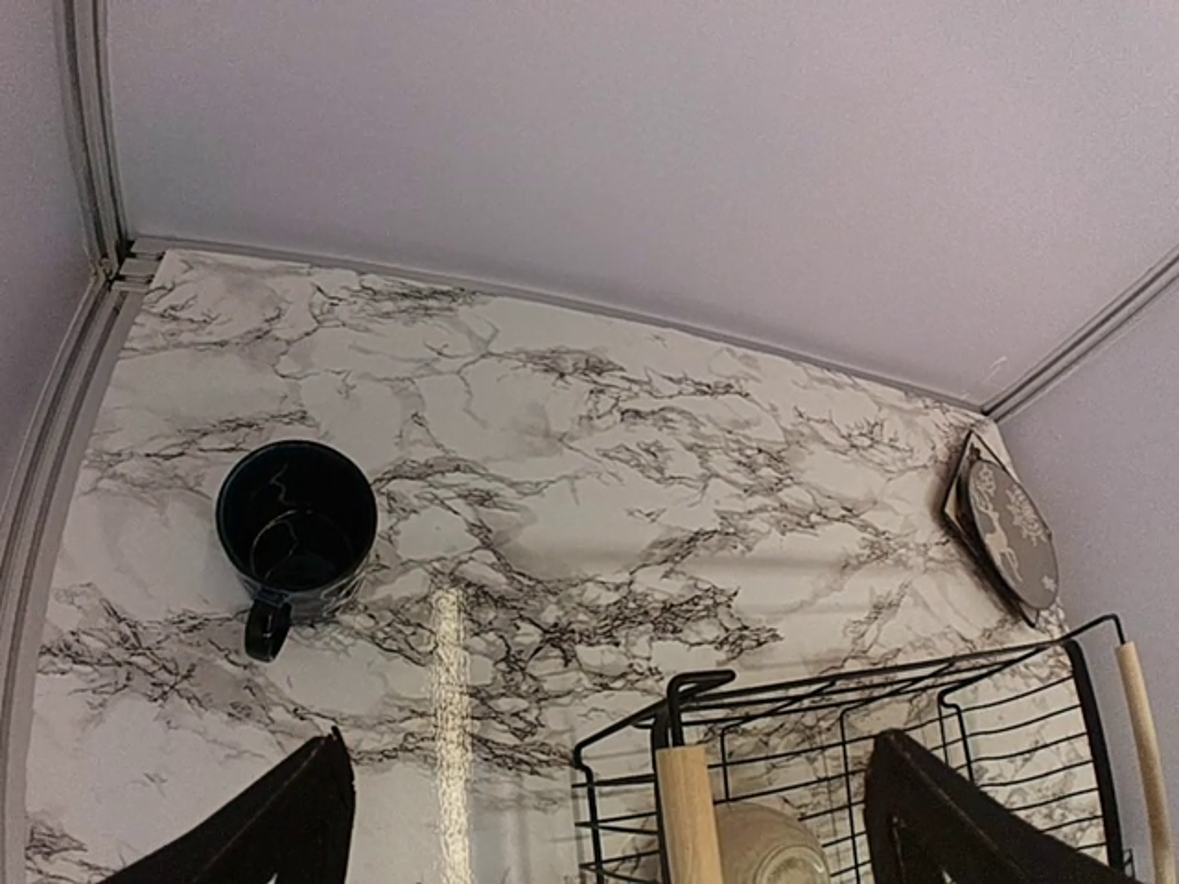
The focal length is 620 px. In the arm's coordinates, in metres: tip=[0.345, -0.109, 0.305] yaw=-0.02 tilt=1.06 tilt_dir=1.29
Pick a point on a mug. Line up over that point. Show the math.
Mug: at (295, 522)
Going straight down, the gripper lands at: (407, 792)
Offset right in the image ≈ -0.090 m
Offset up in the image ≈ 0.152 m
Image right, in the arm's axes = (cos(yaw), sin(yaw)) = (cos(-0.02), sin(-0.02)) = (1.000, -0.020)
Image up, in the arm's axes = (-sin(yaw), cos(yaw)) = (0.020, 1.000)
Move = offset right × image right + offset up × image up = -0.090 × (1.000, -0.020) + 0.152 × (0.020, 1.000) = (-0.087, 0.154) m
New position = tip + move = (0.345, -0.109) + (-0.087, 0.154) = (0.258, 0.045) m
Length of the move = √((-0.087)² + 0.154²) = 0.177 m
Lined up to begin with (within 0.02 m)? 0.177 ≥ 0.02, so no
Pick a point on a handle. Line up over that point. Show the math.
Handle: at (686, 811)
Going straight down, the gripper lands at: (407, 792)
Offset right in the image ≈ 0.077 m
Offset up in the image ≈ -0.007 m
Image right, in the arm's axes = (cos(yaw), sin(yaw)) = (cos(-0.02), sin(-0.02)) = (1.000, -0.020)
Image up, in the arm's axes = (-sin(yaw), cos(yaw)) = (0.020, 1.000)
Move = offset right × image right + offset up × image up = 0.077 × (1.000, -0.020) + (-0.007) × (0.020, 1.000) = (0.077, -0.009) m
New position = tip + move = (0.345, -0.109) + (0.077, -0.009) = (0.422, -0.118) m
Length of the move = √(0.077² + (-0.009)²) = 0.078 m
Lined up to begin with (within 0.02 m)? 0.078 ≥ 0.02, so no
